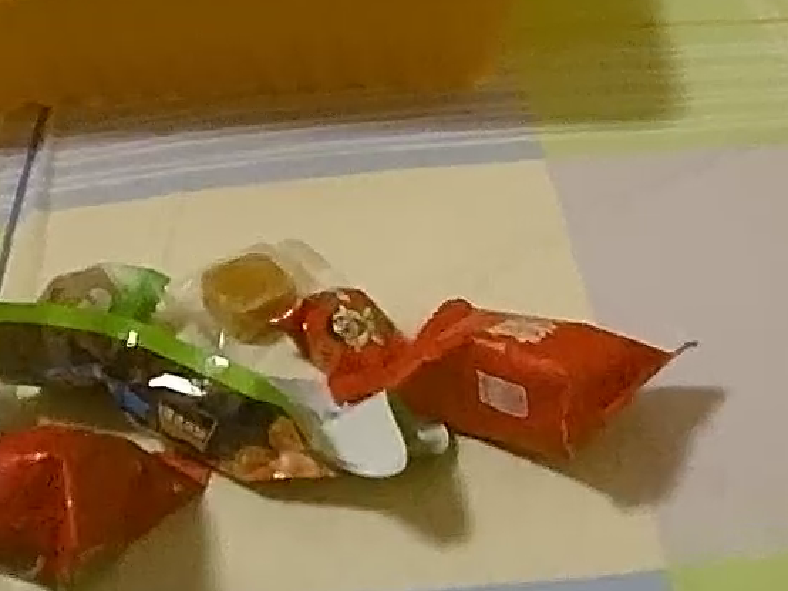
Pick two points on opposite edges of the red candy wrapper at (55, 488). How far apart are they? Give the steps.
Real size ≈ 3.4 cm
Opposite edges: (28, 580), (74, 426)
Size in pixels = √((74 - 28)² + (580 - 426)²) = 161 px
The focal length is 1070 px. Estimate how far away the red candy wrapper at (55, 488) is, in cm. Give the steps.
Distance = focal length × real size / size in pixels = 1070 × 3.4 / 161 = 22.6 cm
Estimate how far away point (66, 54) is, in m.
0.340
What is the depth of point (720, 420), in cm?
24.6
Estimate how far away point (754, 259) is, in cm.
28.0
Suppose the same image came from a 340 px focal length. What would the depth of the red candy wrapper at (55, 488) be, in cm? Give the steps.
Distance = focal length × real size / size in pixels = 340 × 3.4 / 161 = 7.2 cm
